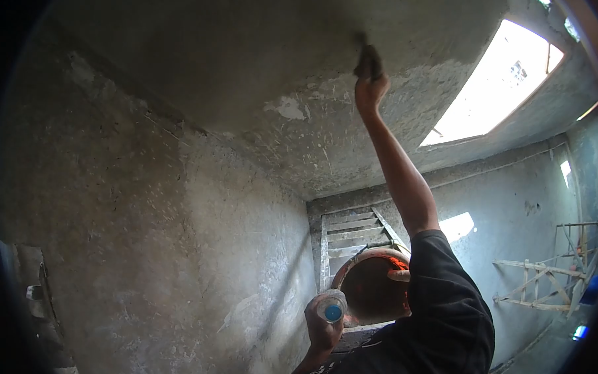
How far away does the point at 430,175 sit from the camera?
1.944 m

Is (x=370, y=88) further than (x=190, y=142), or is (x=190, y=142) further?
(x=190, y=142)

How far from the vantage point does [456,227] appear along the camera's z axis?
187.1 cm

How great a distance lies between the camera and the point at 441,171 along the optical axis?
75.78 inches

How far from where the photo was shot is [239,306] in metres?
0.610

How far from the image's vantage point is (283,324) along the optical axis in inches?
36.96

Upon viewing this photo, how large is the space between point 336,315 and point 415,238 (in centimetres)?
19.7

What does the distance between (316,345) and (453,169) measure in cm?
241.7

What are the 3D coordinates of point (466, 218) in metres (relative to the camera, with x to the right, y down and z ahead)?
(2.026, 0.384, 1.826)

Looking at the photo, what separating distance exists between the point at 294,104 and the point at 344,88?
0.163 meters

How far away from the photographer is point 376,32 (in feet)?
1.091

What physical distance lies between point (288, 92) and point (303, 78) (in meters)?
0.068

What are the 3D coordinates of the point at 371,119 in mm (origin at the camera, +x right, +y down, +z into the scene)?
(145, -136, 375)

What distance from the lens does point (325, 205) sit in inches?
87.01

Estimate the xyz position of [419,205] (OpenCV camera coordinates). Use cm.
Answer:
(22.2, 3.5, 32.7)

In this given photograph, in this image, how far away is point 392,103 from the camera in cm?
63.8

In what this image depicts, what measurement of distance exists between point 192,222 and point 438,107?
1.015 meters

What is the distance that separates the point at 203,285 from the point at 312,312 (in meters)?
0.312

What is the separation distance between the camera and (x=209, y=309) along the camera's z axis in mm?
464
